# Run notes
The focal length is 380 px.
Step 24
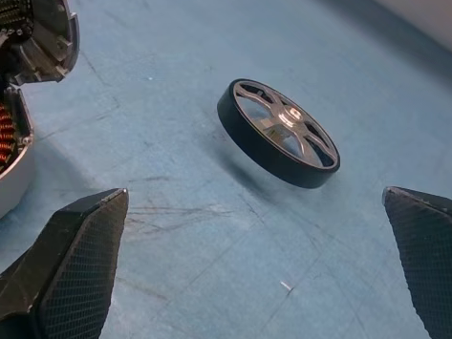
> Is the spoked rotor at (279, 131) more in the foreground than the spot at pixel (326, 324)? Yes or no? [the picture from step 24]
no
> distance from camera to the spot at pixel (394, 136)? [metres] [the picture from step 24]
0.330 m
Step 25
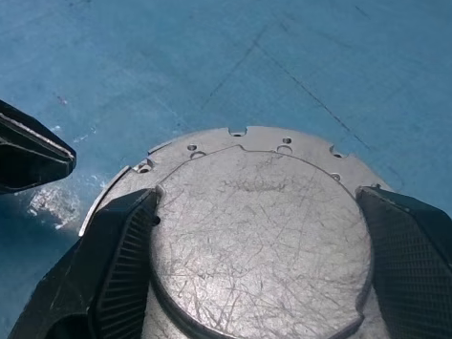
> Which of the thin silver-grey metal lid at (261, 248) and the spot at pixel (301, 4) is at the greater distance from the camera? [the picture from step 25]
the spot at pixel (301, 4)
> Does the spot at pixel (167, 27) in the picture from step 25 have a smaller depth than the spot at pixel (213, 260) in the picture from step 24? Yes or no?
no
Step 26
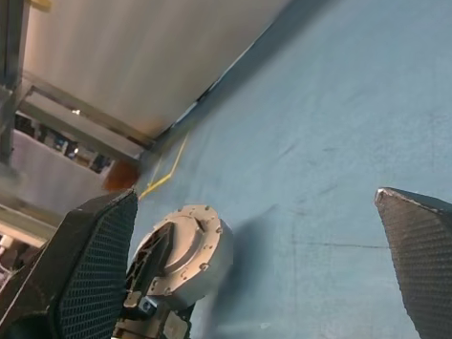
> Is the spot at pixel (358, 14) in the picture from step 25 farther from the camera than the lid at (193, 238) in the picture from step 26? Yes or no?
no
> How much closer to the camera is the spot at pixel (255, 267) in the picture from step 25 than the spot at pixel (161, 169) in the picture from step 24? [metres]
0.127 m
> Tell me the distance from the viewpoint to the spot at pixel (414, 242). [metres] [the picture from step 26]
0.086 m
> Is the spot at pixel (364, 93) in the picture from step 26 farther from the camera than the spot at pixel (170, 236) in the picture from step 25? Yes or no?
yes
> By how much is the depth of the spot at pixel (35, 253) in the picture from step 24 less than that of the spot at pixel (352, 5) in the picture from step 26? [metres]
0.334 m
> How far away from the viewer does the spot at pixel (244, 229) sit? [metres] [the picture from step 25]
0.096 m
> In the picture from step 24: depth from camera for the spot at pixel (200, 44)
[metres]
0.319 m
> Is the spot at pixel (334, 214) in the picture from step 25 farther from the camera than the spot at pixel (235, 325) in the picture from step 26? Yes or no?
no
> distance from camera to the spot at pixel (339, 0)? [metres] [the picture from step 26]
0.440 m
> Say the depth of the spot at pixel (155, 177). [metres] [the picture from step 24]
0.210 m
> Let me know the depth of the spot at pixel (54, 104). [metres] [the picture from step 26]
0.939 m
